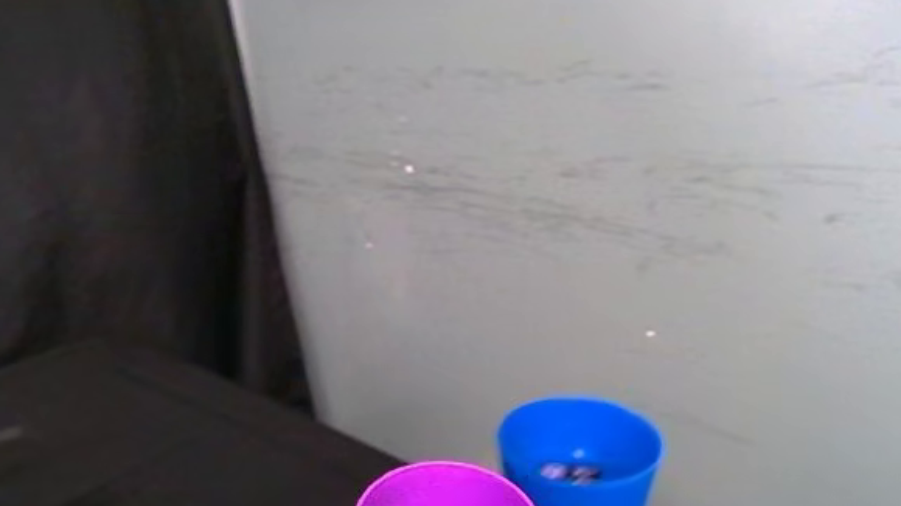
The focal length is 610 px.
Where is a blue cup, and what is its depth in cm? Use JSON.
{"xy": [581, 455], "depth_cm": 27.4}
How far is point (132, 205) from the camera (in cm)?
77.9
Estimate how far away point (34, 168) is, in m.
0.690
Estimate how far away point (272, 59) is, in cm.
85.3
